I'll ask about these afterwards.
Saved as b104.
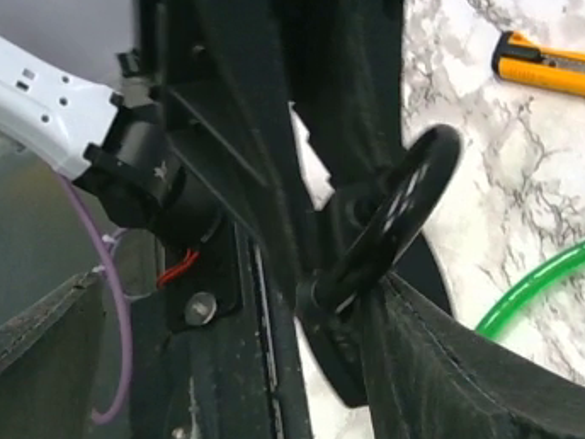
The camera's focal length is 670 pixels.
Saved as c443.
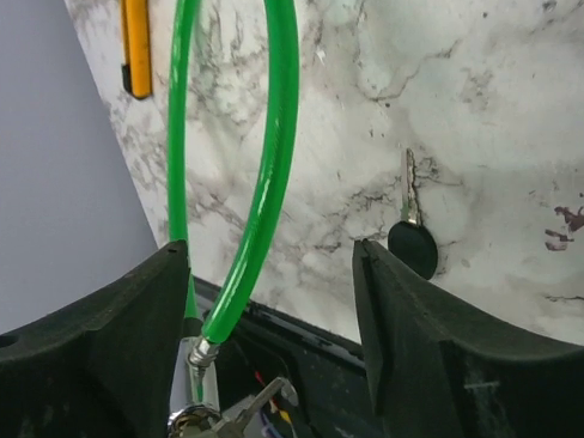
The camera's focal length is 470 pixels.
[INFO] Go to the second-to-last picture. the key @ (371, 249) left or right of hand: Right.
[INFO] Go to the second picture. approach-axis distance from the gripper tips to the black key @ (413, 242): 4.0 cm.
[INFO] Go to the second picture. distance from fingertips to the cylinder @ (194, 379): 7.8 cm.
